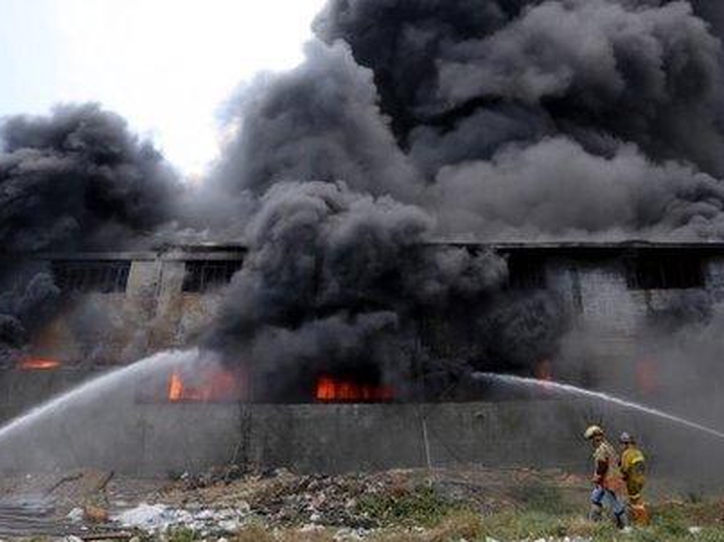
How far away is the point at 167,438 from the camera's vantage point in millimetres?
14386

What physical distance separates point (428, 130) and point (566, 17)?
303 inches

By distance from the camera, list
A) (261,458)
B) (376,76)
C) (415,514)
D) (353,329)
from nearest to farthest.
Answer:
(415,514), (261,458), (353,329), (376,76)

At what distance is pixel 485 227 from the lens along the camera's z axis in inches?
918

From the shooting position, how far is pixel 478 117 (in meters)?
27.4

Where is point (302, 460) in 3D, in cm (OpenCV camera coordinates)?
(-122, 395, 1414)

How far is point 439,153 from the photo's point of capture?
27.7 m

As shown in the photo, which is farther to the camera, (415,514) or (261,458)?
(261,458)

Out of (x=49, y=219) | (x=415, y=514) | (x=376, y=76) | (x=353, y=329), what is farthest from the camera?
(x=376, y=76)

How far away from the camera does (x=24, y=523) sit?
10.4 meters

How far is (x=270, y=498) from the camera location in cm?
1148

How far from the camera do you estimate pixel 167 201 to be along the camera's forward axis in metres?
26.6

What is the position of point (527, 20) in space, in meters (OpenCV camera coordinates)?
(7.23, -10.96, 28.67)

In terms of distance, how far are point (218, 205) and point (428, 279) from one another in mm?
10897

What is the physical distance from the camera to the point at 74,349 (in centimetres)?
2106

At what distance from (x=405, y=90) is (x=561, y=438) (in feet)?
67.9

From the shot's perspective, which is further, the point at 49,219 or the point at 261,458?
the point at 49,219

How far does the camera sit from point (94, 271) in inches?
871

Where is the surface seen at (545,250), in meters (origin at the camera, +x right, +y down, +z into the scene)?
(5.74, -0.65, 20.64)

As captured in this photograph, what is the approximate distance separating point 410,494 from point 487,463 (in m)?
3.28

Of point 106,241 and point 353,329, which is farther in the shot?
point 106,241

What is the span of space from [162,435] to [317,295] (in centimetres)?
583

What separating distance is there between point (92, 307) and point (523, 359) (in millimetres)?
13346
